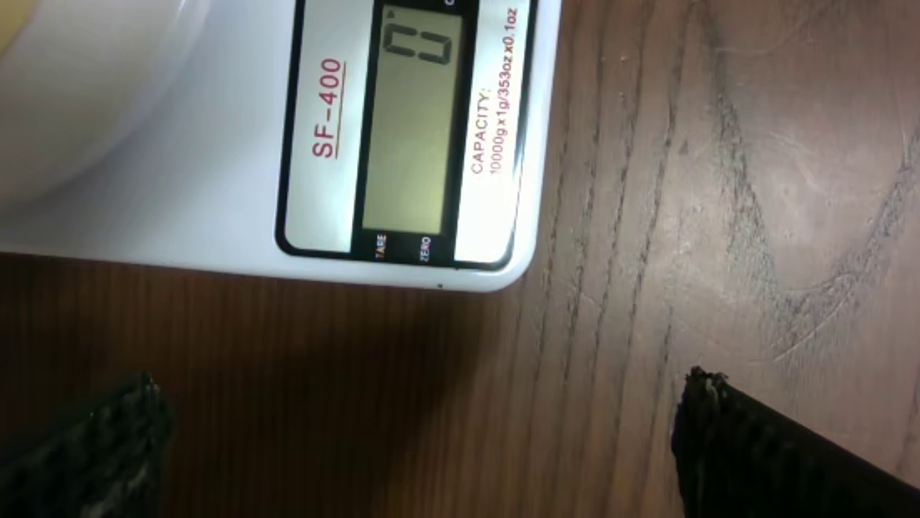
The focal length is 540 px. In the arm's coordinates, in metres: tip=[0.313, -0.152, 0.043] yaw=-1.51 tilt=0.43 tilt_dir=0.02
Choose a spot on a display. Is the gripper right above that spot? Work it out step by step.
Display: pixel (418, 60)
Going straight down, the gripper lands at: (421, 337)
Gap right in the image ≈ -0.002 m
Gap up in the image ≈ 0.069 m
Image right, in the arm's axes = (cos(yaw), sin(yaw)) = (cos(-1.51), sin(-1.51)) = (0.061, -0.998)
Image up, in the arm's axes = (-sin(yaw), cos(yaw)) = (0.998, 0.061)
Move = gap right × image right + gap up × image up = -0.002 × (0.061, -0.998) + 0.069 × (0.998, 0.061) = (0.069, 0.006) m
Goal = tip + move = (0.313, -0.152) + (0.069, 0.006) = (0.382, -0.146) m
Distance to move = √(0.069² + 0.006²) = 0.069 m
Lined up (within 0.02 m)? 0.069 ≥ 0.02, so no
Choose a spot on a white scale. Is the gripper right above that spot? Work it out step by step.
White scale: pixel (333, 109)
Going straight down, the gripper lands at: (421, 337)
Gap right in the image ≈ -0.021 m
Gap up in the image ≈ 0.057 m
Image right, in the arm's axes = (cos(yaw), sin(yaw)) = (cos(-1.51), sin(-1.51)) = (0.061, -0.998)
Image up, in the arm's axes = (-sin(yaw), cos(yaw)) = (0.998, 0.061)
Move = gap right × image right + gap up × image up = -0.021 × (0.061, -0.998) + 0.057 × (0.998, 0.061) = (0.056, 0.024) m
Goal = tip + move = (0.313, -0.152) + (0.056, 0.024) = (0.369, -0.128) m
Distance to move = √(0.056² + 0.024²) = 0.061 m
Lined up (within 0.02 m)? 0.061 ≥ 0.02, so no
